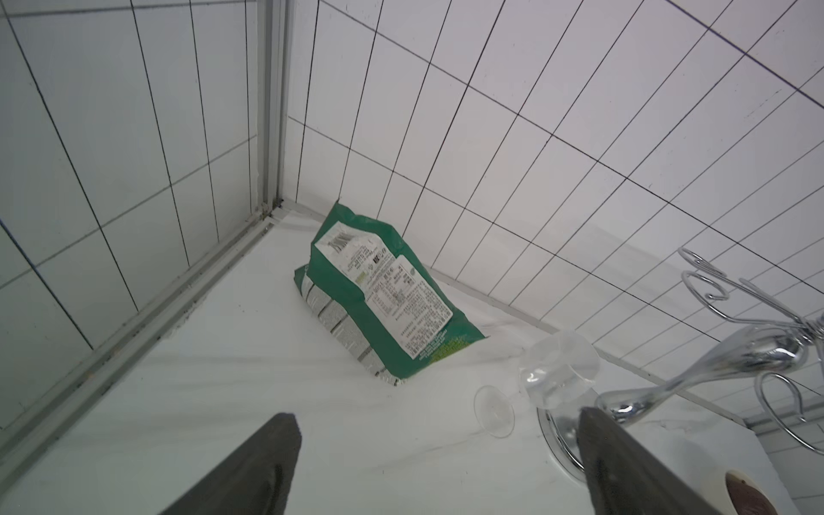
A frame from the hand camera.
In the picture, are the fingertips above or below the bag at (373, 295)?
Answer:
Below
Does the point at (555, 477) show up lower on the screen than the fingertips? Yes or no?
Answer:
Yes
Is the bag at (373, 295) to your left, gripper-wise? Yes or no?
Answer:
Yes
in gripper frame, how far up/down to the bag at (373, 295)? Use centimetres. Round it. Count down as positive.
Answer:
11
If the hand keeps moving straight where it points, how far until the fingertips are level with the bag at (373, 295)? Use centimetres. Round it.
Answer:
23
